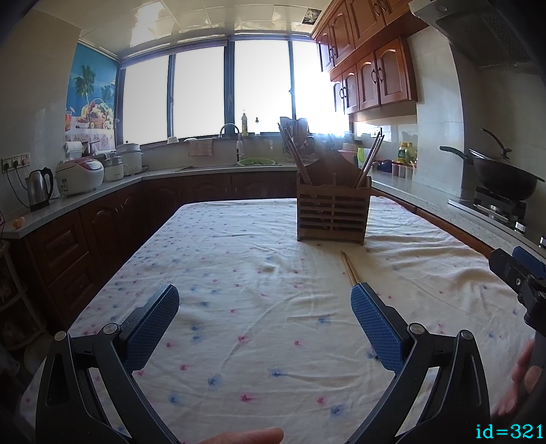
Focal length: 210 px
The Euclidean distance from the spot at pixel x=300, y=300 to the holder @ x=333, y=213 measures 201 mm.
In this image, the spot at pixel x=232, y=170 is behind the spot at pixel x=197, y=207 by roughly 751 mm.
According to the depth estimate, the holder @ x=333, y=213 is 393 mm from the camera.
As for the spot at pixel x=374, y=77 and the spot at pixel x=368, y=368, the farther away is the spot at pixel x=374, y=77.
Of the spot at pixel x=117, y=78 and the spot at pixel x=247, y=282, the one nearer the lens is the spot at pixel x=247, y=282.
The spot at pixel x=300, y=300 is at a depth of 254 mm.
